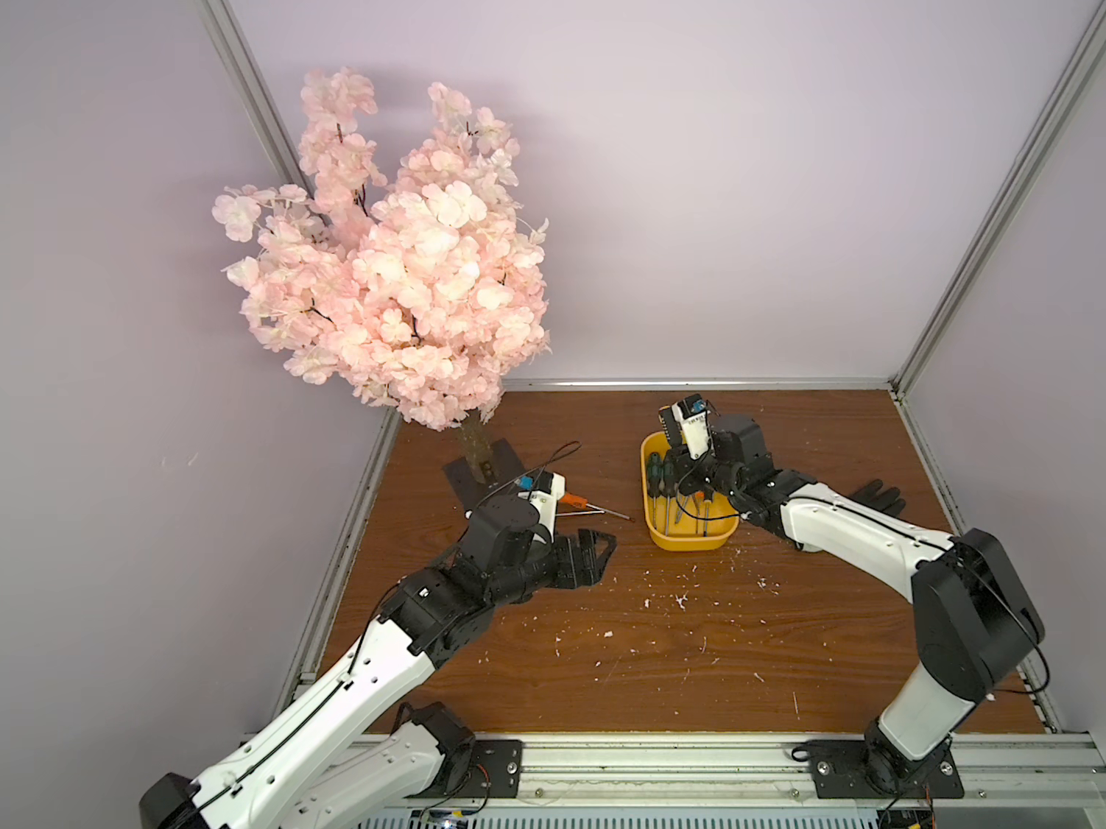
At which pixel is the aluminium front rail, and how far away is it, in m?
(987, 771), 0.759 m
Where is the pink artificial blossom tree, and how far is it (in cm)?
(415, 288), 59.1 cm
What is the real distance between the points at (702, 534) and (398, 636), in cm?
61.1
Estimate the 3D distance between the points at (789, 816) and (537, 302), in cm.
76.7
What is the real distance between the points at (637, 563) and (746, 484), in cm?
34.0
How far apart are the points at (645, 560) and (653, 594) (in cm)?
6.6
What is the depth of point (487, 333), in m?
0.696
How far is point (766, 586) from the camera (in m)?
0.926
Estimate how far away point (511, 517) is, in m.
0.549
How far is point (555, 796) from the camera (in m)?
0.735
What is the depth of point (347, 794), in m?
0.527
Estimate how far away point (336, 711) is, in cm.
44.4
